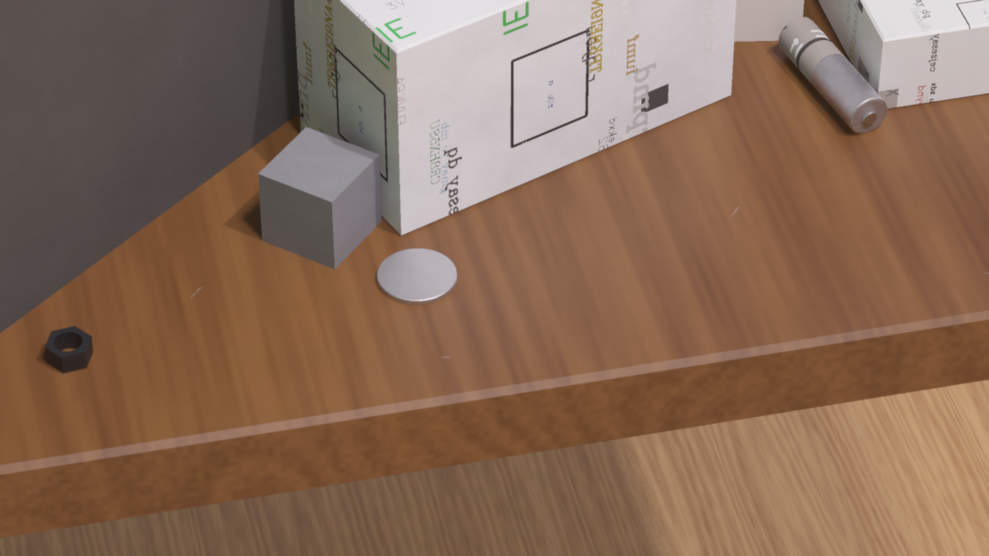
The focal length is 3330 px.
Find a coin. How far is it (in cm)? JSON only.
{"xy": [416, 276], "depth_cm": 104.6}
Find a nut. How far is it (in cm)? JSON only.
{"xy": [66, 342], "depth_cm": 102.3}
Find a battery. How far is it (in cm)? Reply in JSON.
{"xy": [832, 75], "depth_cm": 110.7}
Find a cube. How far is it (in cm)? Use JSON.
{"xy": [320, 198], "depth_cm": 103.6}
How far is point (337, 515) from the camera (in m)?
1.86
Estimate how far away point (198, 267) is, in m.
1.05
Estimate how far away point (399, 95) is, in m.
1.03
